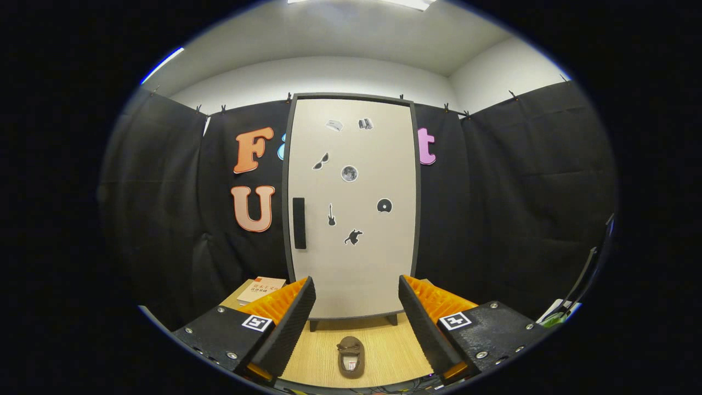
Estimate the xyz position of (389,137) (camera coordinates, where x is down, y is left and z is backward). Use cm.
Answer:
(-22.3, -9.8, -48.5)

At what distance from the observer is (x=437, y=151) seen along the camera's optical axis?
1093 mm

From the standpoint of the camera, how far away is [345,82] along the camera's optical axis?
1125 millimetres

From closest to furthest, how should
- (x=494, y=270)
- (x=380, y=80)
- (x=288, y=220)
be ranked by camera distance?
(x=288, y=220), (x=494, y=270), (x=380, y=80)

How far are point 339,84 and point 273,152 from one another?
81.7cm

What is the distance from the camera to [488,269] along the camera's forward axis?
2.983ft

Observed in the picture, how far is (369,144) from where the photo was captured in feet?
1.57

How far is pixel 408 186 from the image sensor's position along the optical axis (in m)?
0.50

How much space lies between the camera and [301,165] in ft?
1.50

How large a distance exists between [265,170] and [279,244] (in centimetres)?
52.9

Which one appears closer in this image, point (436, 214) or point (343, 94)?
point (343, 94)

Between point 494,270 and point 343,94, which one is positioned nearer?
point 343,94

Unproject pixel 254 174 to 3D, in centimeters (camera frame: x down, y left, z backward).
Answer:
(-21.6, 63.3, -99.1)

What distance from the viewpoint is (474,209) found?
1.09 metres

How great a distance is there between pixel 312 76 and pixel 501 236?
196.1cm

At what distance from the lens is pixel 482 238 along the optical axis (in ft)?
3.32

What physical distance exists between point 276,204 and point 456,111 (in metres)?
1.57

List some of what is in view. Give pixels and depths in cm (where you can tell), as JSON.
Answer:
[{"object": "light wooden desk", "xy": [384, 351]}, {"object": "black vertical handle", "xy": [299, 223], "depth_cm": 45.3}, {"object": "shoe cabinet", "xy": [351, 206], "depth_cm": 48.0}, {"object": "book", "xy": [261, 289], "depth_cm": 62.0}]
